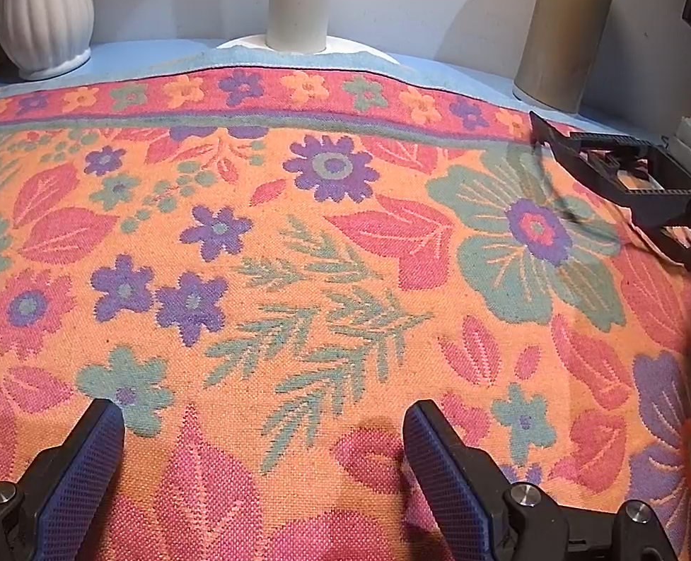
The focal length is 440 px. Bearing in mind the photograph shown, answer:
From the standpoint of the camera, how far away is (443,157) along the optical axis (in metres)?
0.244

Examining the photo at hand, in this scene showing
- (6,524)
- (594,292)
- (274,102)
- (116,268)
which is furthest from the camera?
(274,102)

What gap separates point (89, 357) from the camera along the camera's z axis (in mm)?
128

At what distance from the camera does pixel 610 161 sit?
288mm

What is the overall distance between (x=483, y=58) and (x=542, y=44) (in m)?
0.084

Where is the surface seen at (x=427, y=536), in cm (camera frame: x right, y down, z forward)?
(2.8, 7.4, 11.1)

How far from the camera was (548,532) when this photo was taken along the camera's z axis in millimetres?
66

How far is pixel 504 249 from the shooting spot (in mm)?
202

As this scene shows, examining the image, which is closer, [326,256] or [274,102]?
[326,256]

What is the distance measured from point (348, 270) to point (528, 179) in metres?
0.146

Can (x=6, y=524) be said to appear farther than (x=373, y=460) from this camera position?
No

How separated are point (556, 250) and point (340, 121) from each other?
0.139 metres

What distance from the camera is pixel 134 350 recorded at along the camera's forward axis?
13.4 centimetres

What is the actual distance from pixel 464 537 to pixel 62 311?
5.91 inches

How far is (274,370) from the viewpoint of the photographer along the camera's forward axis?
0.140 metres

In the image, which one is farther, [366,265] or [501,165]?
[501,165]

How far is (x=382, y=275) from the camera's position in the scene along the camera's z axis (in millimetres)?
177

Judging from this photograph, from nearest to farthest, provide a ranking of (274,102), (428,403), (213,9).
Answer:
1. (428,403)
2. (274,102)
3. (213,9)

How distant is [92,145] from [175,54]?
7.20 inches

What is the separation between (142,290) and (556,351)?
168 mm

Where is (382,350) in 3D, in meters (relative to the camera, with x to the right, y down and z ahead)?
(0.014, 0.024, 0.153)

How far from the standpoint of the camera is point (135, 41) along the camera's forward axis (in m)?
0.356

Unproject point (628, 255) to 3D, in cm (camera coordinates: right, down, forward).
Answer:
(16.9, -1.5, 21.7)
